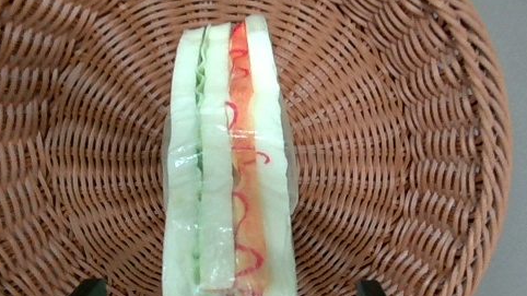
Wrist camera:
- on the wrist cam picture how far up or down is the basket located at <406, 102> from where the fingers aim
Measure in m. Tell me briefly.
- That's 0.066 m up, gripper frame.
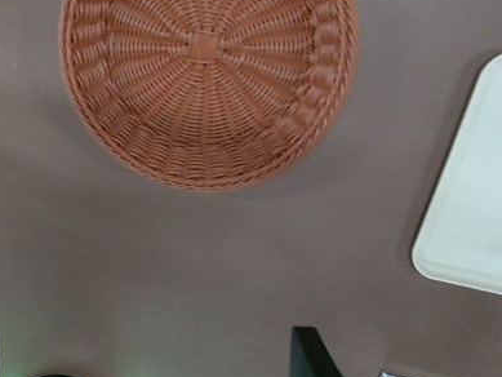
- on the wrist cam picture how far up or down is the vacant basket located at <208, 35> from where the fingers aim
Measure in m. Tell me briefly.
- That's 0.134 m up, gripper frame.
